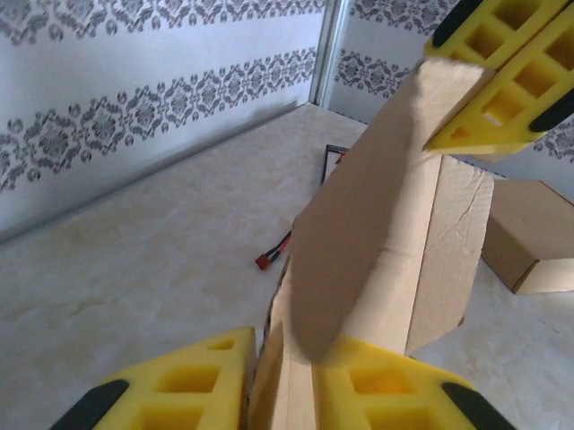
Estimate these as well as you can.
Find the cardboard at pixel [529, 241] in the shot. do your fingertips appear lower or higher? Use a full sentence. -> The fingertips are lower in the shot.
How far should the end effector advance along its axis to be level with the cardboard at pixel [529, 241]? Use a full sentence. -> Along the tool axis, the cardboard at pixel [529, 241] sits beyond the tool tip by 27 centimetres.
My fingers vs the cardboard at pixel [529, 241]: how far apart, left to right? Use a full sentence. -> To line the gripper up with the cardboard at pixel [529, 241], it needs to move 27 centimetres right.
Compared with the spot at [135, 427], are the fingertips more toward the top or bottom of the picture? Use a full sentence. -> The fingertips are nearer the top of the picture than the spot at [135, 427].
